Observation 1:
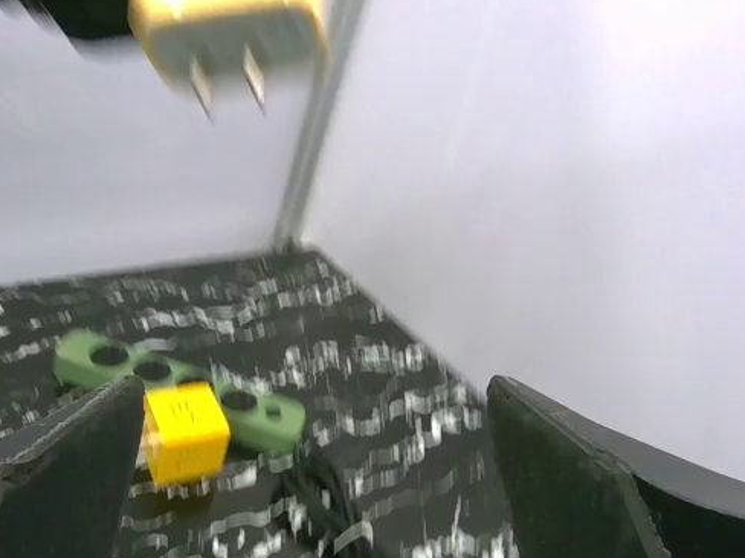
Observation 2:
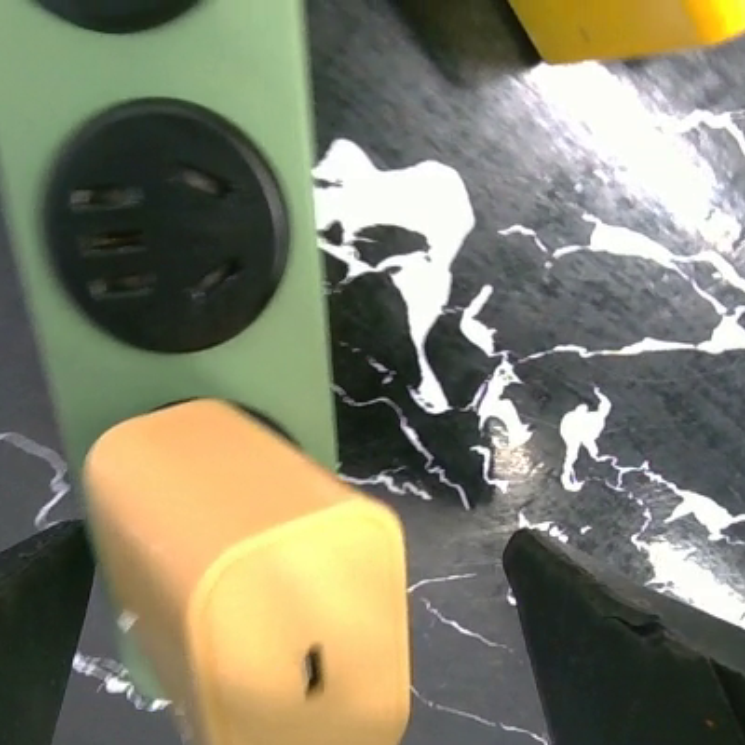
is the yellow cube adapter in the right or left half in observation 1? Left.
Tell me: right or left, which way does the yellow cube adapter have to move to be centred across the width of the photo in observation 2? Left.
